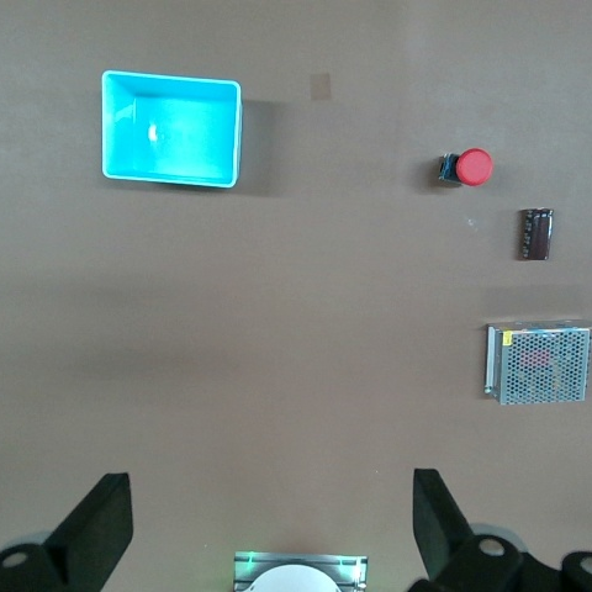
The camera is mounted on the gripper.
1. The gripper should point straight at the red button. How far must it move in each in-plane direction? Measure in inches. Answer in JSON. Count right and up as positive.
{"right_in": 7.5, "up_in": 7.0}
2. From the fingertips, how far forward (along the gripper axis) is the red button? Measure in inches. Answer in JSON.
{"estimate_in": 14.1}
